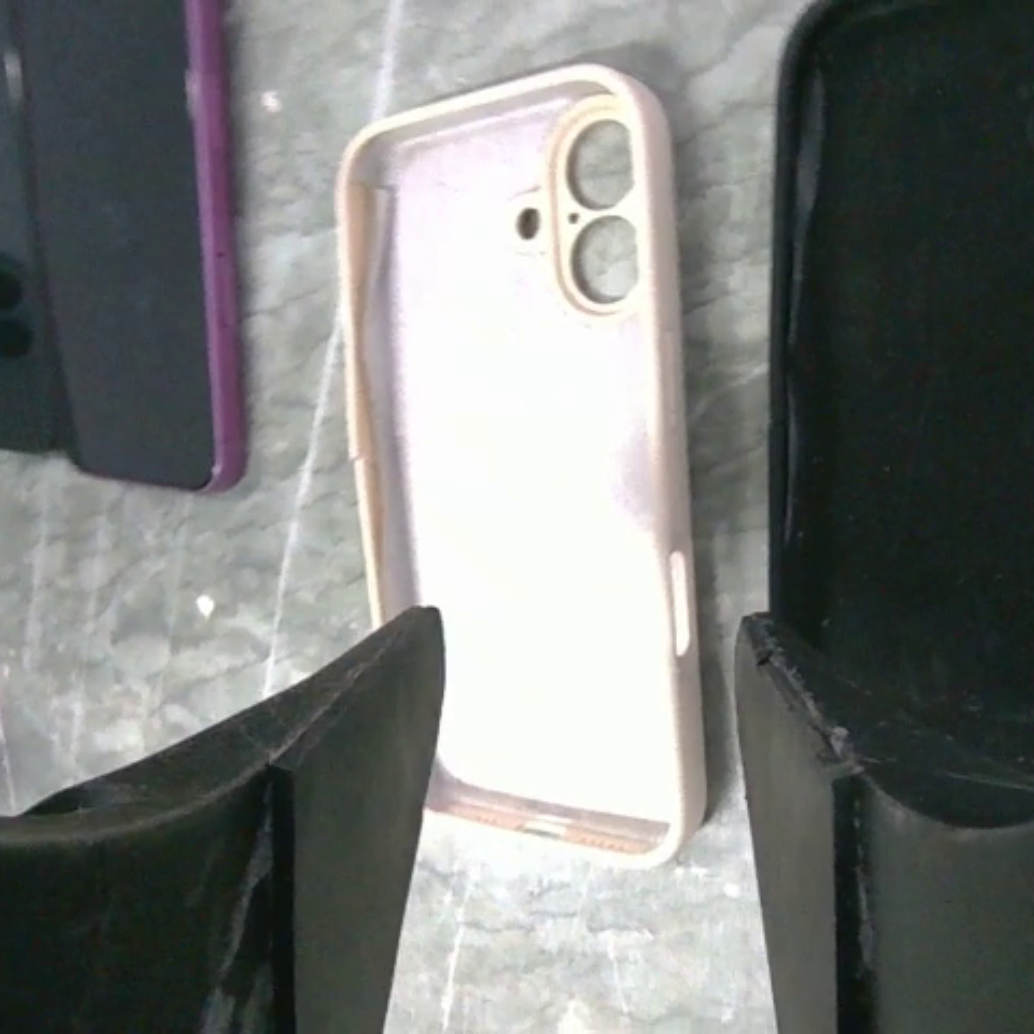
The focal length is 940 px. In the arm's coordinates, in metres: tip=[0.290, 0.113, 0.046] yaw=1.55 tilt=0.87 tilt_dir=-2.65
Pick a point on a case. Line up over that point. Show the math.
Case: pixel (518, 421)
Spot straight below the gripper: (676, 594)
Offset right in the picture ≈ -0.041 m
Offset up in the picture ≈ 0.031 m
Picture right, in the arm's axes = (cos(yaw), sin(yaw)) = (cos(1.55), sin(1.55)) = (0.021, 1.000)
Picture up, in the arm's axes = (-sin(yaw), cos(yaw)) = (-1.000, 0.021)
Move = offset right × picture right + offset up × picture up = -0.041 × (0.021, 1.000) + 0.031 × (-1.000, 0.021) = (-0.032, -0.040) m
New position = tip + move = (0.290, 0.113) + (-0.032, -0.040) = (0.258, 0.073) m
Distance to move = √((-0.032)² + (-0.040)²) = 0.051 m
Lined up to begin with (within 0.02 m)? 0.051 ≥ 0.02, so no
